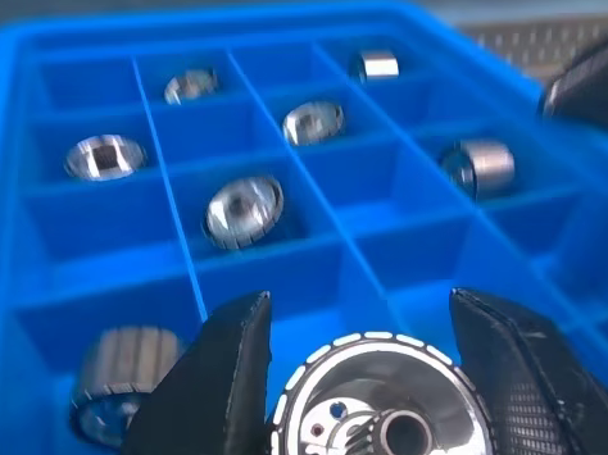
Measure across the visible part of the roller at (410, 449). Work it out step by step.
Physical size ≈ 3.8 cm
Endpoints: (270, 449), (493, 449)
Size in pixels = 493 − 270 = 223 px
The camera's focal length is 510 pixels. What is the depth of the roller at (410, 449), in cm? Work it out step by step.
Distance from the camera = focal length × physical size / size in pixels = 510 × 3.8 / 223 = 8.7 cm
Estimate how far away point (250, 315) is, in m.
0.094
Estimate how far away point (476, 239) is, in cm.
18.9
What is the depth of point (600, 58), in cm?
11.5
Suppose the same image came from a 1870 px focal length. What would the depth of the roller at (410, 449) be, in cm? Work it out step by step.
Distance from the camera = focal length × physical size / size in pixels = 1870 × 3.8 / 223 = 31.9 cm
